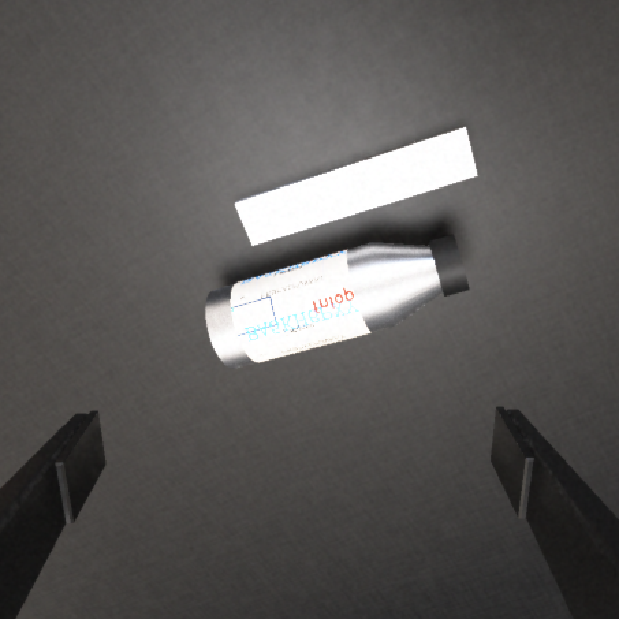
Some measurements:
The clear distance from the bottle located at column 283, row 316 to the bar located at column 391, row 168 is 2cm.
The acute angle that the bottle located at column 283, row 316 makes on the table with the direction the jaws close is 20 deg.
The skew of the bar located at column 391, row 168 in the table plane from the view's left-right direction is 20 deg.
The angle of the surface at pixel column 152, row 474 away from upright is 90 deg.
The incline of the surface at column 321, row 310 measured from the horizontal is 14 deg.
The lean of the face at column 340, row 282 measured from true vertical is 48 deg.
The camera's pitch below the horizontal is 61 deg.
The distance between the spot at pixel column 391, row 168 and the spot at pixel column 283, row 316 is 9cm.
